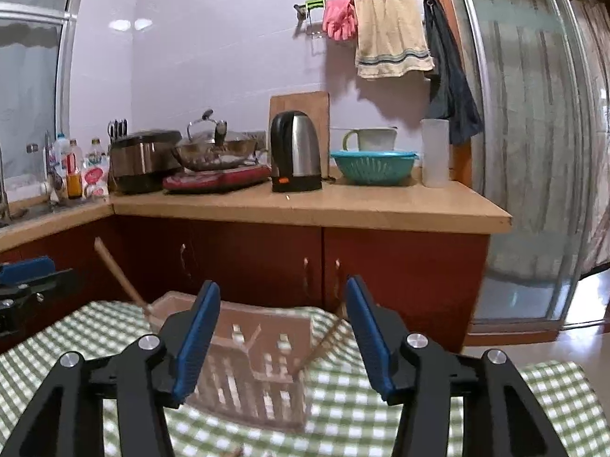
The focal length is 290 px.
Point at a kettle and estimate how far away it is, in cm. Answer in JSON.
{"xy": [293, 139], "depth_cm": 75.6}
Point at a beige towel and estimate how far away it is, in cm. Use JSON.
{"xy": [391, 44], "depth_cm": 85.5}
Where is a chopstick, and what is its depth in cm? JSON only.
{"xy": [107, 257], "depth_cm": 25.2}
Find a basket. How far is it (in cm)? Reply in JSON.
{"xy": [244, 385], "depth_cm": 25.7}
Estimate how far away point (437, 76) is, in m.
0.832
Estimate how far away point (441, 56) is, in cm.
78.8
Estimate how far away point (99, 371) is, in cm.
6.4
